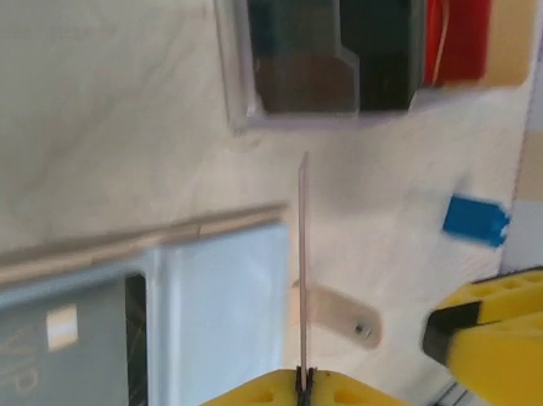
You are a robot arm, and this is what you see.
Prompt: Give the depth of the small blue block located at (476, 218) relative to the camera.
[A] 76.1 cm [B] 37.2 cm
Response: B

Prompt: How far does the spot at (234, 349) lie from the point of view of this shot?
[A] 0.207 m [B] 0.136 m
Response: A

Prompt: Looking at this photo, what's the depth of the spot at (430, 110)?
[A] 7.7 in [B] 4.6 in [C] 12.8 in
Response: C

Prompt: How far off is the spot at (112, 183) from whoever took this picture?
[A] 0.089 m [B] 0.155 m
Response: B

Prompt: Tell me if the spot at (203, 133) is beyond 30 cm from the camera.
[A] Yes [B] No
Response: B

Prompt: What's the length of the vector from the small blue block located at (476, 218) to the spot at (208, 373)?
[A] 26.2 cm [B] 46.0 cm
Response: A

